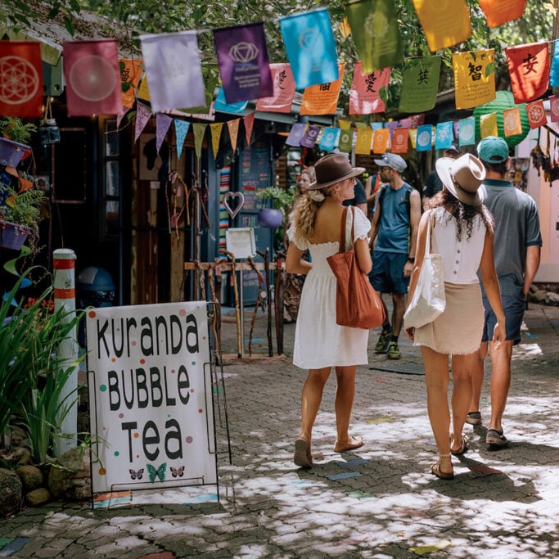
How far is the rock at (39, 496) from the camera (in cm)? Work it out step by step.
Edge pixels: (25, 496), (51, 496)
Real size ≈ 14.8 cm
Size in pixels = 51 - 25 = 26 px
Focal length ≈ 940 px
Distance from the camera = focal length × real size / size in pixels = 940 × 14.8 / 26 = 535.1 cm
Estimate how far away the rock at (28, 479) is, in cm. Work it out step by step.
Edge pixels: (25, 465), (37, 488)
Real size ≈ 15.2 cm
Size in pixels = √((37 - 25)² + (488 - 465)²) = 26 px
Distance from the camera = focal length × real size / size in pixels = 940 × 15.2 / 26 = 549.5 cm
